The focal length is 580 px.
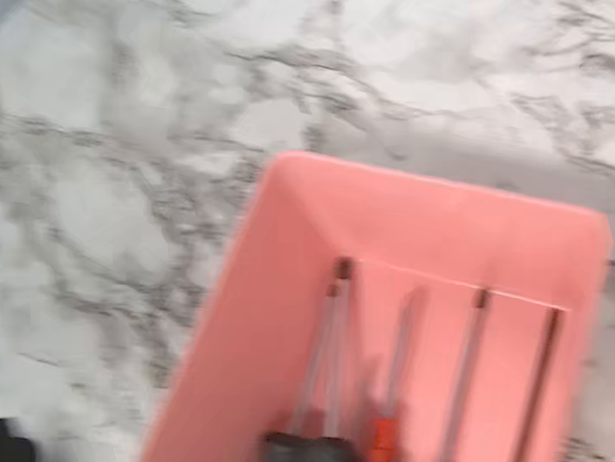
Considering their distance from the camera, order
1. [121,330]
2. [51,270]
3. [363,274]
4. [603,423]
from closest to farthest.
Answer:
1. [603,423]
2. [363,274]
3. [121,330]
4. [51,270]

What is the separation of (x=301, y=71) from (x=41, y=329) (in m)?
0.214

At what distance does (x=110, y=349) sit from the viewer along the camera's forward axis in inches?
14.49

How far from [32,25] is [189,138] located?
18.1cm

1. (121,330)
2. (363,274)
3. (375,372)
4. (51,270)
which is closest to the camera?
(375,372)

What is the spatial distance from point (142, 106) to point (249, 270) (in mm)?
214

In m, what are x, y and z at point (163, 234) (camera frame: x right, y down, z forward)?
(-0.080, 0.005, 0.389)

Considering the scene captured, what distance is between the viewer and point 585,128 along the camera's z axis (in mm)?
309

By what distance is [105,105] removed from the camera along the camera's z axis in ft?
1.497

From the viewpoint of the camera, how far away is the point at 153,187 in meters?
0.408

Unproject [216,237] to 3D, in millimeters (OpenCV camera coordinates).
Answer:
(-48, 6, 373)

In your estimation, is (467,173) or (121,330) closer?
(467,173)

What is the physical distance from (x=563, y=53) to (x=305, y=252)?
0.191m

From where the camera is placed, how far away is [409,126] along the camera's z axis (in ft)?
1.162

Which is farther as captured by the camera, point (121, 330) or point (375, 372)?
point (121, 330)

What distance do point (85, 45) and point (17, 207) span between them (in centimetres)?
12.1

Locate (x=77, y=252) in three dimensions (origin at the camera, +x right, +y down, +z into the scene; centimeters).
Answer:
(-13.2, 1.6, 40.8)

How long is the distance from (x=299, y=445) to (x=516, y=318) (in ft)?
0.394

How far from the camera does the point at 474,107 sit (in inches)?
13.48

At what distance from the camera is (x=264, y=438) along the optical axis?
0.918 feet

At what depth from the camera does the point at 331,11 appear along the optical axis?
0.418m

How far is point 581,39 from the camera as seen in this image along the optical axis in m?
0.334

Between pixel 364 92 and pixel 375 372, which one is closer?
pixel 375 372
